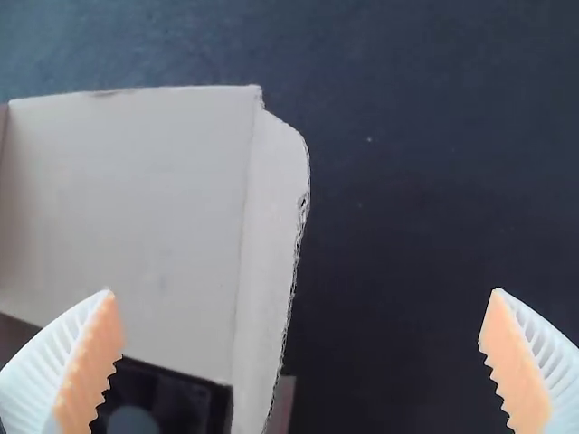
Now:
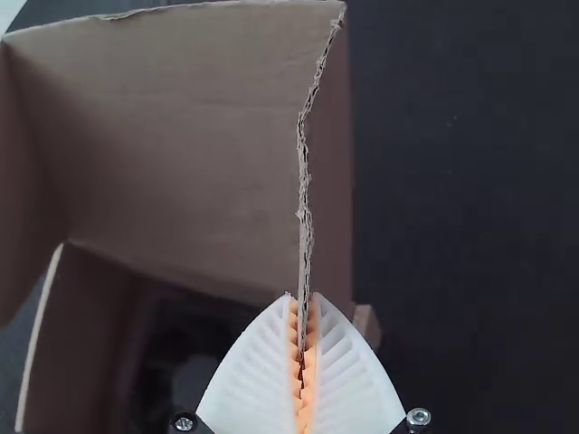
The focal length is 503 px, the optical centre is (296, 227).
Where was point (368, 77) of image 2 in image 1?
[280, 93]
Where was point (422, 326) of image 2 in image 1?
[337, 370]
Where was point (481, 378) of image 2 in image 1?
[401, 421]
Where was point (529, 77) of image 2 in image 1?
[463, 78]
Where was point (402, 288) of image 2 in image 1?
[315, 331]
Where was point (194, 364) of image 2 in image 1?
[121, 412]
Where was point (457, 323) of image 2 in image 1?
[373, 366]
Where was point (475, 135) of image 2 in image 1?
[396, 154]
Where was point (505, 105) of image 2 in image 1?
[432, 115]
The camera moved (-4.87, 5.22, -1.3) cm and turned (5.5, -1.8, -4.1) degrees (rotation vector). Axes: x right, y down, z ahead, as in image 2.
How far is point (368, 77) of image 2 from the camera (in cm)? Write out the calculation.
Same point in image 1: (280, 93)
Lens distortion: too large to triangulate
Depth by eye ≈ 35.7 cm
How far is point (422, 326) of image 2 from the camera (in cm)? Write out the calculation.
Same point in image 1: (337, 370)
Lens distortion: too large to triangulate
Depth by eye ≈ 28.2 cm
